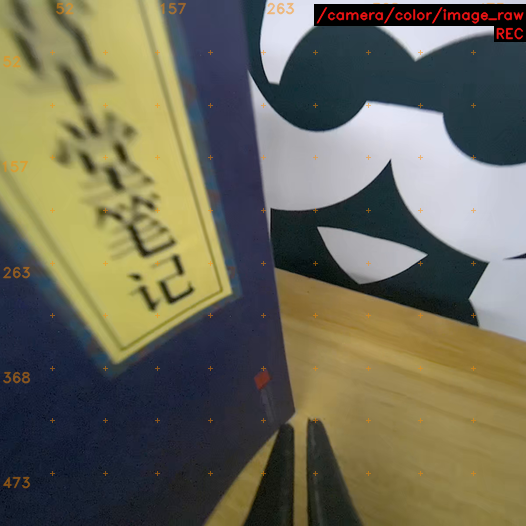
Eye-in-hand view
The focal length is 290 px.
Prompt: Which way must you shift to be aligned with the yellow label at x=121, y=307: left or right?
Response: left

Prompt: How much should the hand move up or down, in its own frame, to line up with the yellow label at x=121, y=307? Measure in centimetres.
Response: up 5.1

